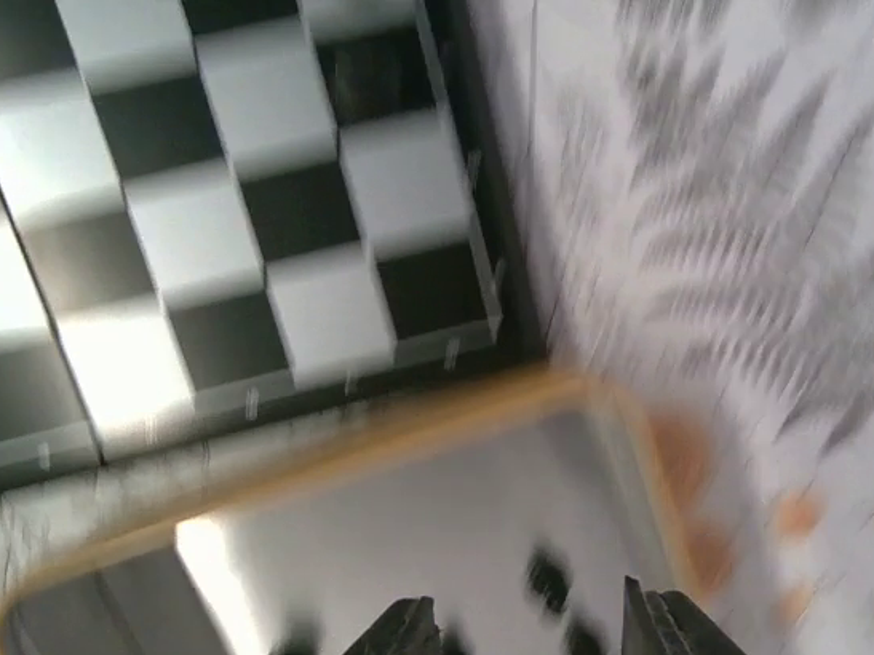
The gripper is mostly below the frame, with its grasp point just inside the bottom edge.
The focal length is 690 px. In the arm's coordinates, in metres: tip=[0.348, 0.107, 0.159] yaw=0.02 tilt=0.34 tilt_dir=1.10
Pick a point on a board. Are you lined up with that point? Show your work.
Board: at (176, 216)
Spot straight below the gripper: (482, 430)
Offset right in the image ≈ -0.088 m
Offset up in the image ≈ 0.071 m
Image right, in the arm's axes = (cos(yaw), sin(yaw)) = (cos(0.02), sin(0.02)) = (1.000, 0.020)
Image up, in the arm's axes = (-sin(yaw), cos(yaw)) = (-0.020, 1.000)
Move = offset right × image right + offset up × image up = -0.088 × (1.000, 0.020) + 0.071 × (-0.020, 1.000) = (-0.089, 0.069) m
Target = tip + move = (0.348, 0.107) + (-0.089, 0.069) = (0.259, 0.176) m
Length of the move = √((-0.089)² + 0.069²) = 0.113 m
Lined up (within 0.02 m)? 0.113 ≥ 0.02, so no
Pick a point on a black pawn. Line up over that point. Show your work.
Black pawn: at (548, 579)
Spot straight below the gripper: (482, 430)
Offset right in the image ≈ 0.023 m
Offset up in the image ≈ -0.054 m
Image right, in the arm's axes = (cos(yaw), sin(yaw)) = (cos(0.02), sin(0.02)) = (1.000, 0.020)
Image up, in the arm's axes = (-sin(yaw), cos(yaw)) = (-0.020, 1.000)
Move = offset right × image right + offset up × image up = 0.023 × (1.000, 0.020) + (-0.054) × (-0.020, 1.000) = (0.024, -0.054) m
Target = tip + move = (0.348, 0.107) + (0.024, -0.054) = (0.372, 0.053) m
Length of the move = √(0.024² + (-0.054)²) = 0.059 m
Lined up already (within 0.02 m)? 0.059 ≥ 0.02, so no
